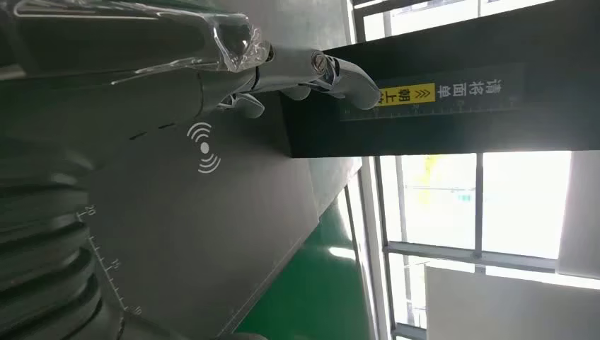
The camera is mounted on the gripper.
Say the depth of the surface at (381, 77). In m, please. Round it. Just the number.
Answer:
0.34
